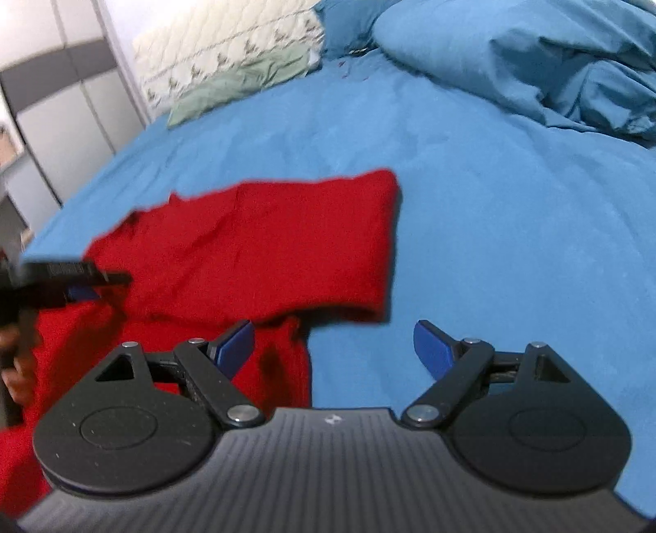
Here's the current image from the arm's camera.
Compute the depth of the rumpled blue duvet at (533, 57) in camera coordinates. Roughly is fine. Reply in plain English. The estimated depth of the rumpled blue duvet at (533, 57) from the camera is 221 mm.
Say the depth of the spot at (292, 415). Roughly is fine. Reply in plain English. Looking through the camera, the spot at (292, 415) is about 60 mm away.
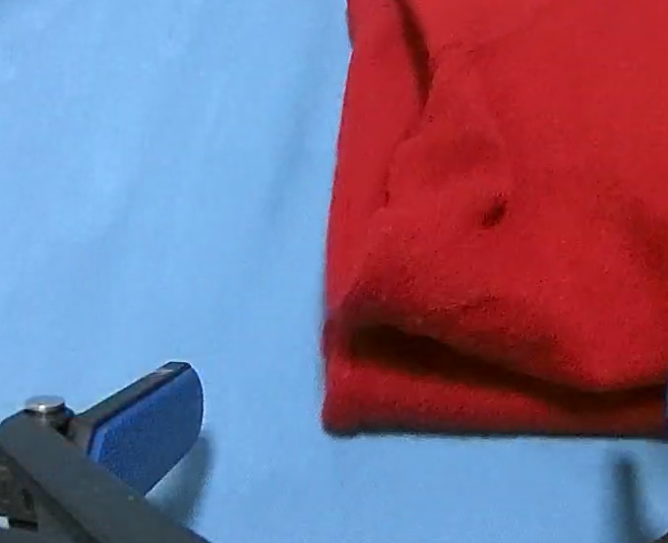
Compute the depth of the spot at (451, 289) in camera coordinates. Roughly is fine. Reply in plain English. The estimated depth of the spot at (451, 289) from the camera is 163 mm.
Say the depth of the bedsheet at (47, 70). Roughly is fine. Reply in plain English. Looking through the camera, the bedsheet at (47, 70) is about 258 mm away.
